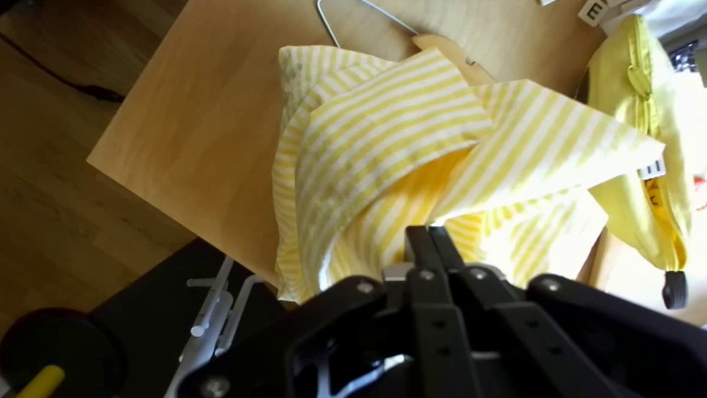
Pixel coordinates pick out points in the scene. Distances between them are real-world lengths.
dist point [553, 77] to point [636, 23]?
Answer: 6.6 centimetres
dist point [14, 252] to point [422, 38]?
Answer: 133.4 centimetres
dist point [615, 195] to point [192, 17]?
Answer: 35.2 centimetres
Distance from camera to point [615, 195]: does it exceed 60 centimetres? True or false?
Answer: False
